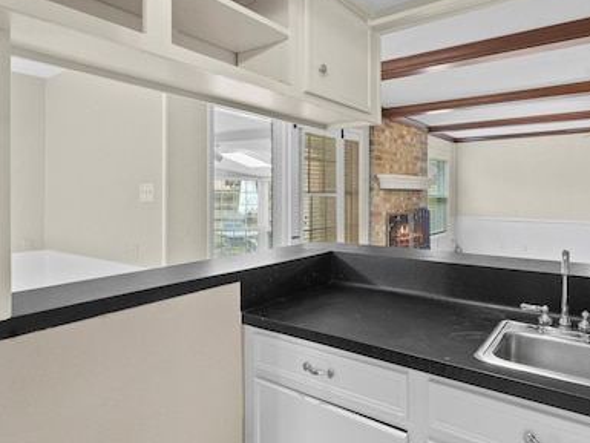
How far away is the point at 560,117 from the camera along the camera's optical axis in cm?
506

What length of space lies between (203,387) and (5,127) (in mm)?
935

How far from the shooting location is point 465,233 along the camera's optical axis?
730 centimetres

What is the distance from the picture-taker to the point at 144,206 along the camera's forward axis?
125 inches

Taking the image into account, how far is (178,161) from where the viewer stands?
307cm

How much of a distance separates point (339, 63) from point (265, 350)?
1.16 meters

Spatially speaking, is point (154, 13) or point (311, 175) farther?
point (311, 175)

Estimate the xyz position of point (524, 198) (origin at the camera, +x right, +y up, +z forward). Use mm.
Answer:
(3777, 379, 6693)

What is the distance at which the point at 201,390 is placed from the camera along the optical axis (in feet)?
4.74

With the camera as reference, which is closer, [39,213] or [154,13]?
[154,13]

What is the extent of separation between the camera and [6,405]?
1050 millimetres

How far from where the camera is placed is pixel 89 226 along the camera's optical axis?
3735 mm

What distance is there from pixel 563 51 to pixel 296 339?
2808 mm

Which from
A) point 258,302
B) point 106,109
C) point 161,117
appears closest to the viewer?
point 258,302

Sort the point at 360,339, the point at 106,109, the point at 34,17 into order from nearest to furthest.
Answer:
the point at 34,17
the point at 360,339
the point at 106,109

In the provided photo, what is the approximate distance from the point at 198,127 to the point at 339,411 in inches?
93.7

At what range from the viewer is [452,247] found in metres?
7.31

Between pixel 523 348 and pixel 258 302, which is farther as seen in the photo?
pixel 258 302

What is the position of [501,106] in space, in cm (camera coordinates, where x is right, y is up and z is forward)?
(230, 128, 452)

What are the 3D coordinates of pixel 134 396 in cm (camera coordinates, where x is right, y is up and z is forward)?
(-45, -49, 127)

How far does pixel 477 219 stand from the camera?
715cm

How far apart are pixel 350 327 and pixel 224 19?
1.11 metres

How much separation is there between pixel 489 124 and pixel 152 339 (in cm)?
558
